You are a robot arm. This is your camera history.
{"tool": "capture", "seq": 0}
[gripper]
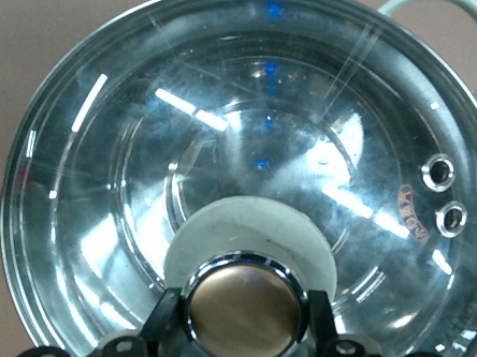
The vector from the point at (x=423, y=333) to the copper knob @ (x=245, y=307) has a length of 4.6 in.
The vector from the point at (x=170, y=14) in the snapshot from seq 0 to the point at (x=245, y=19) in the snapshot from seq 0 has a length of 1.3 in.
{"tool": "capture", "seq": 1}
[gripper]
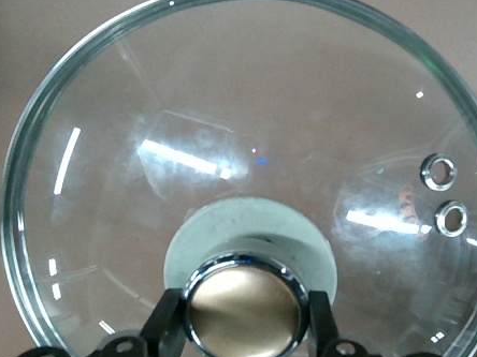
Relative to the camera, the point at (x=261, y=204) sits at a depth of 6.6 in.
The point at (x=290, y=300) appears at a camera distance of 5.7 in.
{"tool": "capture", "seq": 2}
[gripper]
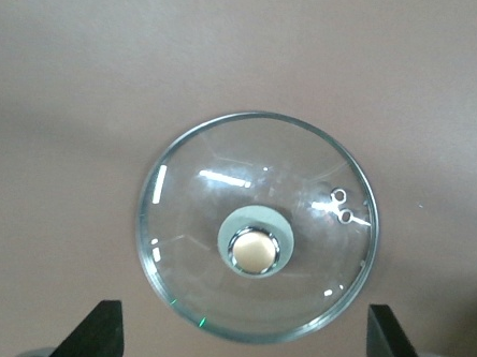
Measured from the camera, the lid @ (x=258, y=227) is 14.6 in away.
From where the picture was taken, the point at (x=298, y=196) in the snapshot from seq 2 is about 16.2 in away.
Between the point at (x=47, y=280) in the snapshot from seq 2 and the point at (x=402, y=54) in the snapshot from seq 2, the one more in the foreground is the point at (x=402, y=54) in the snapshot from seq 2.
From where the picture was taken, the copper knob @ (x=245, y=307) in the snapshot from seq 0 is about 6.0 in away.
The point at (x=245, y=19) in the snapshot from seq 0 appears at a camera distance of 7.5 in.
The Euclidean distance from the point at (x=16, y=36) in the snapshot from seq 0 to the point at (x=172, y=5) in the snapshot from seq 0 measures 7.6 in.
